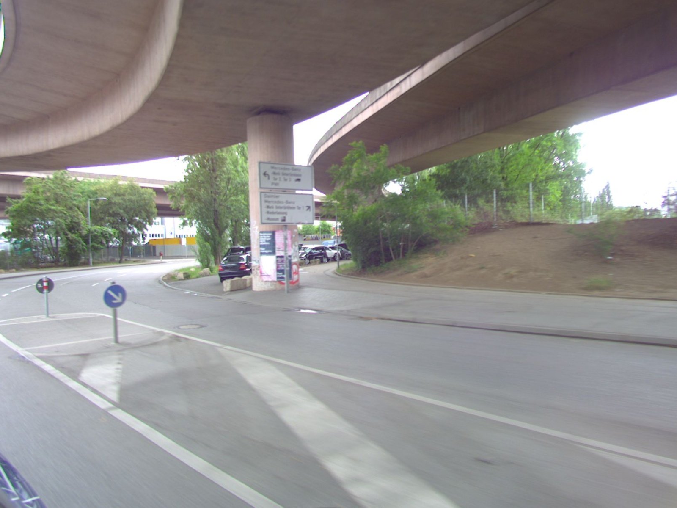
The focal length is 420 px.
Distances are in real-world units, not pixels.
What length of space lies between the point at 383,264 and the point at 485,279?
26.0ft

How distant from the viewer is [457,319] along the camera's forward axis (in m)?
9.14

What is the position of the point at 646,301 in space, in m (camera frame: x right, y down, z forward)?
(7.30, 1.09, 10.16)

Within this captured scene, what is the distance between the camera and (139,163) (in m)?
31.7

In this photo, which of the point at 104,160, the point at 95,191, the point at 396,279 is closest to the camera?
the point at 396,279

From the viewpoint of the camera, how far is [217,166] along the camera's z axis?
3935 centimetres

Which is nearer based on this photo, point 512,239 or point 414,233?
point 512,239

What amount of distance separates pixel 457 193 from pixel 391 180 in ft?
47.3

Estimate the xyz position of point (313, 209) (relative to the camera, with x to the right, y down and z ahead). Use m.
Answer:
(-0.98, -1.68, 16.52)

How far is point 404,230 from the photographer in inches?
807

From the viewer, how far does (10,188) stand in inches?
2604

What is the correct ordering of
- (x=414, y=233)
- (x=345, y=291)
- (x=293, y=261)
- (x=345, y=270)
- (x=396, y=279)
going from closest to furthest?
(x=345, y=291) < (x=293, y=261) < (x=396, y=279) < (x=414, y=233) < (x=345, y=270)

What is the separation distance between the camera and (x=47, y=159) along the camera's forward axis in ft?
93.1

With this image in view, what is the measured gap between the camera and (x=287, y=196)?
15.9 metres

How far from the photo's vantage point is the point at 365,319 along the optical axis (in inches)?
404

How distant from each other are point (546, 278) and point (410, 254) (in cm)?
944

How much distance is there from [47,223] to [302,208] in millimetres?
41188

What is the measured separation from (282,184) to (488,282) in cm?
819

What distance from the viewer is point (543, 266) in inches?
598

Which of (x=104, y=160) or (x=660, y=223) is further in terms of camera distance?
(x=104, y=160)

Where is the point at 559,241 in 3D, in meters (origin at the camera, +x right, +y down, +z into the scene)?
(9.11, -0.50, 17.55)

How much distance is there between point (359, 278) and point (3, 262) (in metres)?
44.1

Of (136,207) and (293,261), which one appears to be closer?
(293,261)
